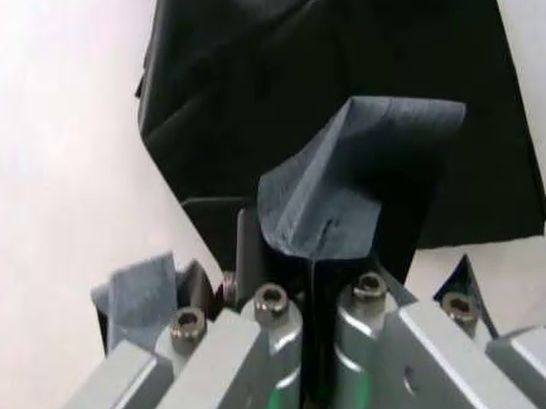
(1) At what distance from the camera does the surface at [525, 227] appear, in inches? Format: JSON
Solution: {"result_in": 14.7}
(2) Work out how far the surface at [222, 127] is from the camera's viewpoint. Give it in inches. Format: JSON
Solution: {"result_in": 14.2}
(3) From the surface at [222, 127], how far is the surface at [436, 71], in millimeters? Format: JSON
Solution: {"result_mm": 177}
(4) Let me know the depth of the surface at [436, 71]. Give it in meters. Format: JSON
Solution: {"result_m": 0.320}
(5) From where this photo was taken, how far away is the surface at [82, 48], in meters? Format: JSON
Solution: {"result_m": 0.382}
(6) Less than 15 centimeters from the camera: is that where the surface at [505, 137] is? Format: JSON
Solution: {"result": false}
